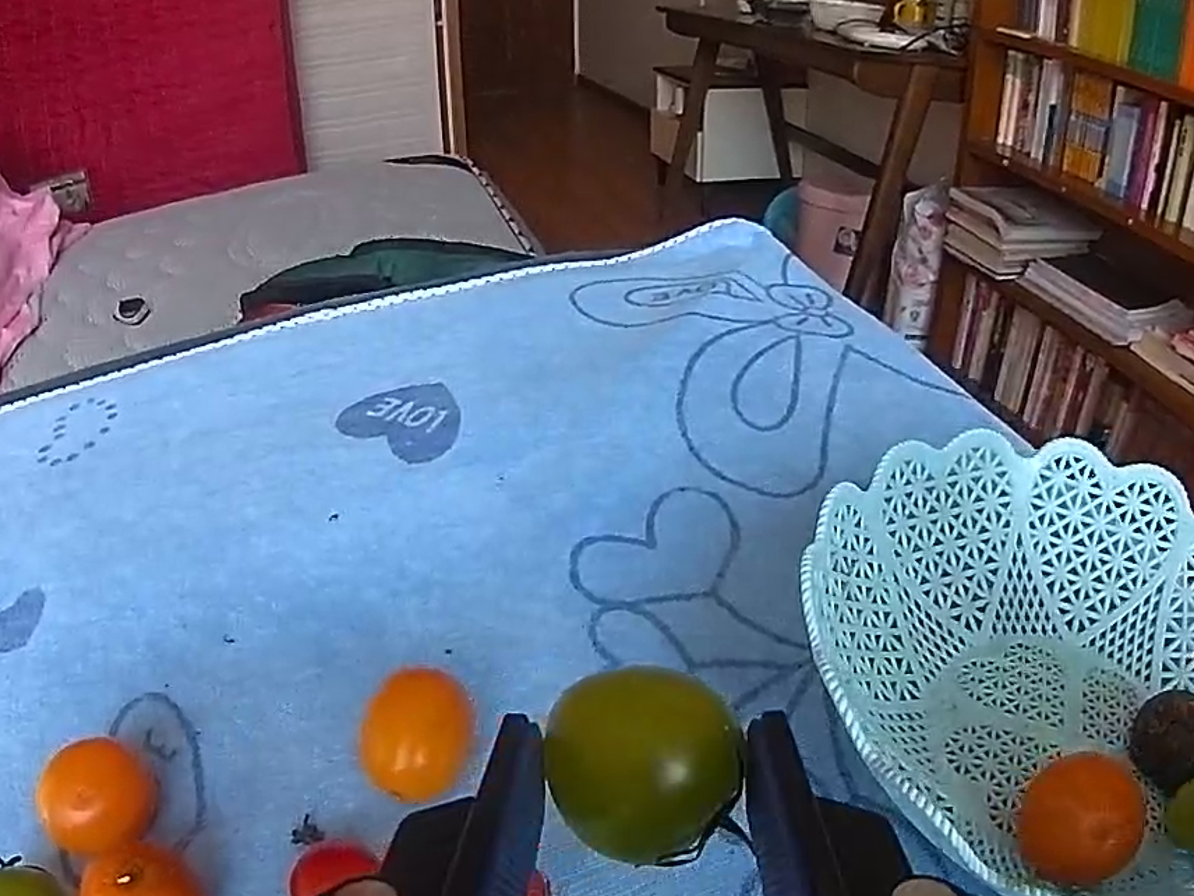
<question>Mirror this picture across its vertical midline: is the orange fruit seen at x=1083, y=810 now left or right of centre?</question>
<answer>Left</answer>
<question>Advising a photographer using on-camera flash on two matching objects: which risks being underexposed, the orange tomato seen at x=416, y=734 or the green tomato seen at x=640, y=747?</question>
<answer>The orange tomato</answer>
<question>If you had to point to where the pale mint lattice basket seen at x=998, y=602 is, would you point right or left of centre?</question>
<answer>Right</answer>
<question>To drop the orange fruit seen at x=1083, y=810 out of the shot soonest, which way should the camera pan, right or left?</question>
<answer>Left</answer>
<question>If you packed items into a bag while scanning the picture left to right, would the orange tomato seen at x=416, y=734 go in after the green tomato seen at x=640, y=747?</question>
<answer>No</answer>
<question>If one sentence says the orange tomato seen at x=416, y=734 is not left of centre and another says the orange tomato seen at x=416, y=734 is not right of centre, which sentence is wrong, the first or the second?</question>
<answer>The first</answer>
